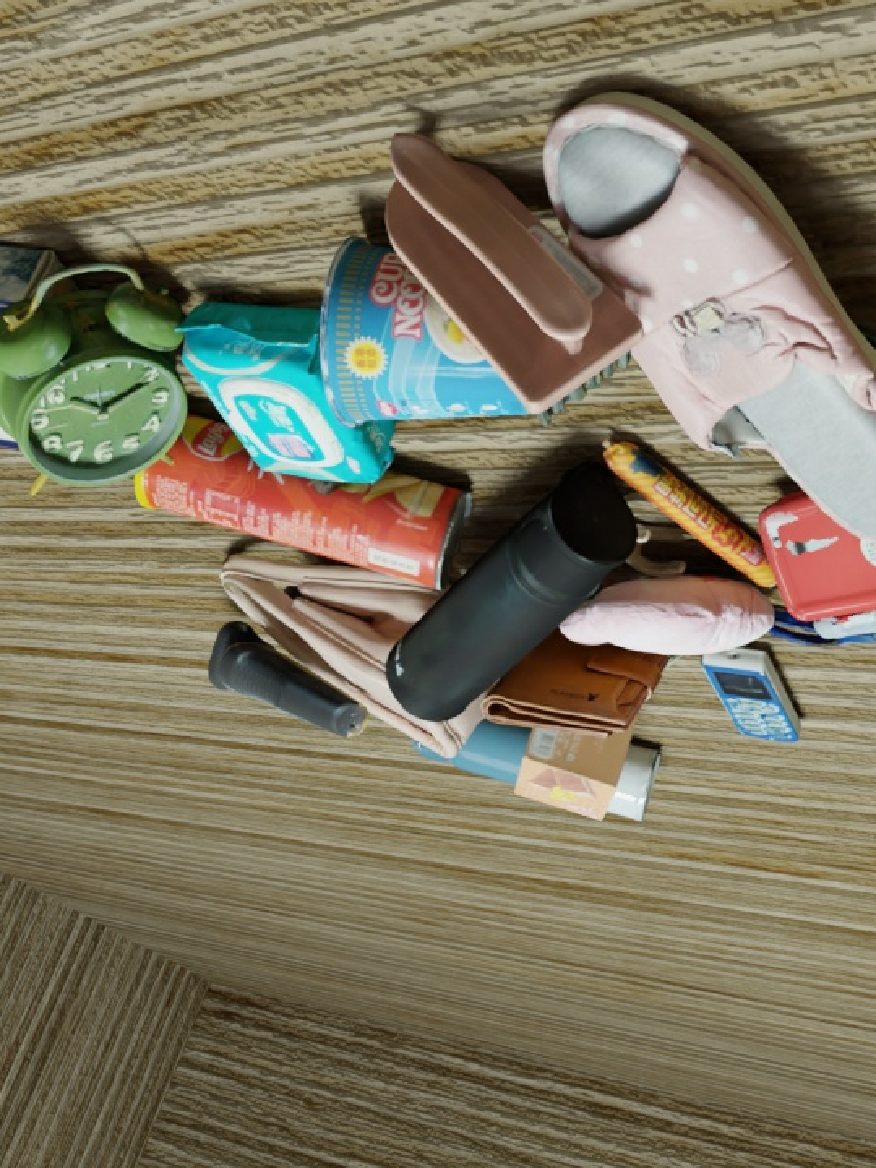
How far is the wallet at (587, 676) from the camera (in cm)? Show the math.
Edge pixels: (486, 718), (667, 659)
Real size across the line of sight: about 13.5 cm
Size in the image = sqrt((667 - 486)^2 + (718 - 659)^2) = 190 px
Focal length: about 1490 px
Depth = focal length * real size / size in the image = 1490 * 13.5 / 190 = 105.9 cm
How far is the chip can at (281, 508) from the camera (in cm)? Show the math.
Edge pixels: (162, 459), (456, 542)
Real size across the line of sight: about 20.4 cm
Size in the image = sqrt((456 - 162)^2 + (542 - 459)^2) = 305 px
Depth = focal length * real size / size in the image = 1490 * 20.4 / 305 = 99.7 cm
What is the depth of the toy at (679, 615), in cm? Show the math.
Edge pixels: (561, 621), (773, 620)
Real size across the line of sight: about 14.0 cm
Size in the image = sqrt((773 - 561)^2 + (621 - 620)^2) = 212 px
Depth = focal length * real size / size in the image = 1490 * 14.0 / 212 = 98.4 cm
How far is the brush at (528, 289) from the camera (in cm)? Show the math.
Edge pixels: (393, 140), (594, 378)
Real size across the line of sight: about 14.1 cm
Size in the image = sqrt((594 - 393)^2 + (378 - 140)^2) = 312 px
Depth = focal length * real size / size in the image = 1490 * 14.1 / 312 = 67.3 cm
